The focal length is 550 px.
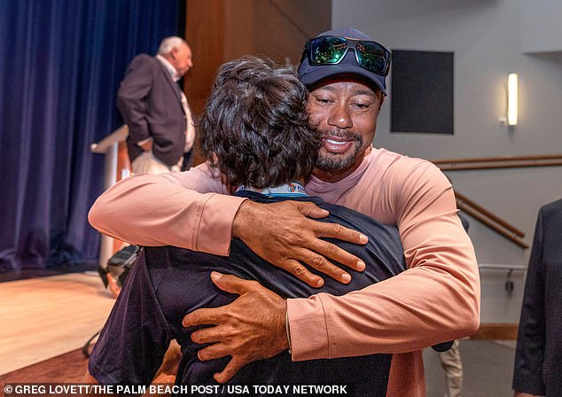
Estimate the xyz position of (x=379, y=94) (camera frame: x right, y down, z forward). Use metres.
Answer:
(0.22, -0.24, 1.26)

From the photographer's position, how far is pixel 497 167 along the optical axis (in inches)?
255

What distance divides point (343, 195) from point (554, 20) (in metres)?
6.48

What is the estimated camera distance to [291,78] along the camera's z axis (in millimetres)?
967

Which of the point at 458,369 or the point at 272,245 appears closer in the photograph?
the point at 272,245

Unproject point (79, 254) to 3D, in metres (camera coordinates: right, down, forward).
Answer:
(-1.97, 0.55, 5.43)

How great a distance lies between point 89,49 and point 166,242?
5215mm

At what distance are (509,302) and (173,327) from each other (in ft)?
18.6

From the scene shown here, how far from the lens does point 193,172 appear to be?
116cm

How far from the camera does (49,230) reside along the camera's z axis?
199 inches

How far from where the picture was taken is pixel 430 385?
13.7ft

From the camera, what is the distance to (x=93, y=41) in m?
5.57

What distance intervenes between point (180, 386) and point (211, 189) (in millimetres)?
413

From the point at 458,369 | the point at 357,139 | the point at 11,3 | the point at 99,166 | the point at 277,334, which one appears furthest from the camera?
the point at 99,166

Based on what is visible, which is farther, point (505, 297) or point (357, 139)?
point (505, 297)

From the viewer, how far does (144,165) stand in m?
3.76

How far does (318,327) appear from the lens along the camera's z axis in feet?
2.75

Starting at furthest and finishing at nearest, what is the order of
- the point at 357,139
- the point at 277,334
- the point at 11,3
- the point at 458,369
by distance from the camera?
1. the point at 11,3
2. the point at 458,369
3. the point at 357,139
4. the point at 277,334

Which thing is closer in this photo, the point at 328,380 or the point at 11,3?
the point at 328,380

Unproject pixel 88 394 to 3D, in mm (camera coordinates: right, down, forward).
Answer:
(-338, 344, 972)

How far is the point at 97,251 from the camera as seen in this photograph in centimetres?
575

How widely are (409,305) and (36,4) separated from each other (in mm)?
4951

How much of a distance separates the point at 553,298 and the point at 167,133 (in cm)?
291
